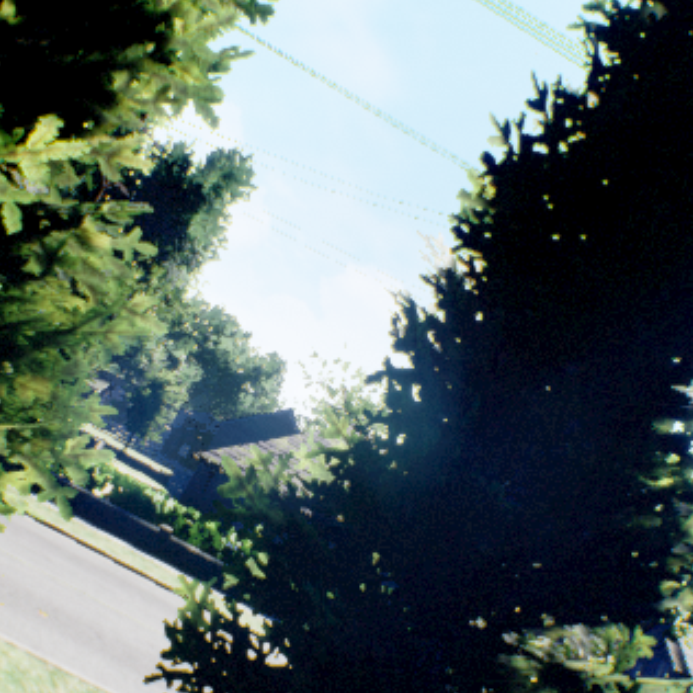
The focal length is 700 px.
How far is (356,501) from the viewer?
15.4ft

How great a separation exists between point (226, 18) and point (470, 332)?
280cm

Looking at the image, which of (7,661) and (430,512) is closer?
(430,512)

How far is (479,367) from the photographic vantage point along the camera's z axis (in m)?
5.24

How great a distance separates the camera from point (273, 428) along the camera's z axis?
66821mm

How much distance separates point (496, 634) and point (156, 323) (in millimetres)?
3581

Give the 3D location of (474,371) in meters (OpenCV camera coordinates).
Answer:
(0.91, 0.21, 5.22)

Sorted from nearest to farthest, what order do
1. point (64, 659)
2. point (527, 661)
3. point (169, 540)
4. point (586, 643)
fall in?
point (527, 661), point (586, 643), point (64, 659), point (169, 540)

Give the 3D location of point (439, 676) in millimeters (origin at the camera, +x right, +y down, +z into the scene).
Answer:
(653, 2354, 4840)

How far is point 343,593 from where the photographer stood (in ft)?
17.1

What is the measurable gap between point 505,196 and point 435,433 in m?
1.99

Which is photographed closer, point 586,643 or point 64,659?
point 586,643

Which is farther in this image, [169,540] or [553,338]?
[169,540]

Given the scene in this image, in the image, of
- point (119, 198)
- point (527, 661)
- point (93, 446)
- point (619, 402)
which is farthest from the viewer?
point (119, 198)

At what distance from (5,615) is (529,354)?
29.9 ft

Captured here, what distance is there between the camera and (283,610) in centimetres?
499

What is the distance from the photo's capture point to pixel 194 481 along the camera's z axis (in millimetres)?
24303

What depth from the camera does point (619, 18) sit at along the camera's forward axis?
5768 millimetres

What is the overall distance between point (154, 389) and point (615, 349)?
163ft

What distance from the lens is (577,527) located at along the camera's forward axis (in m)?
4.31

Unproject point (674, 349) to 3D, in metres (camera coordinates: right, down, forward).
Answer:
(2.13, 0.05, 4.85)

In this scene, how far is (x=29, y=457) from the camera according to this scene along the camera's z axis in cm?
539

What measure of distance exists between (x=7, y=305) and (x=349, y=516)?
2.61 meters
